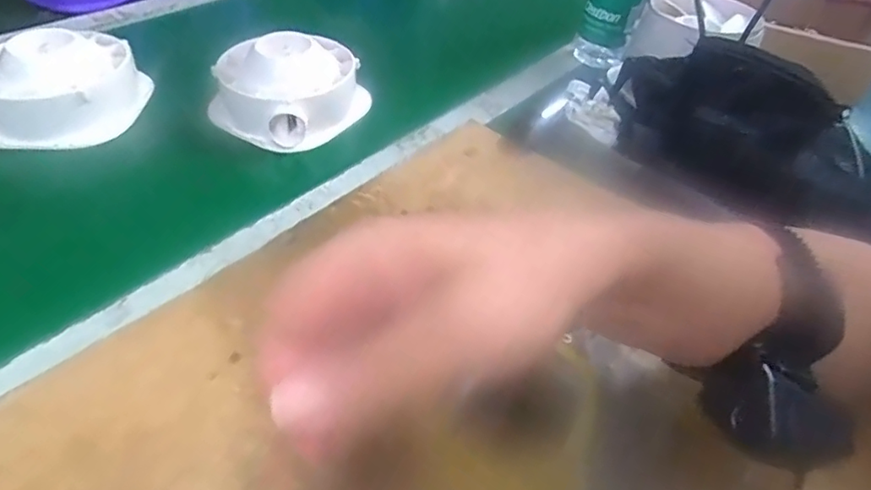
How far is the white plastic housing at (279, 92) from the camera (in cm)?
53.6
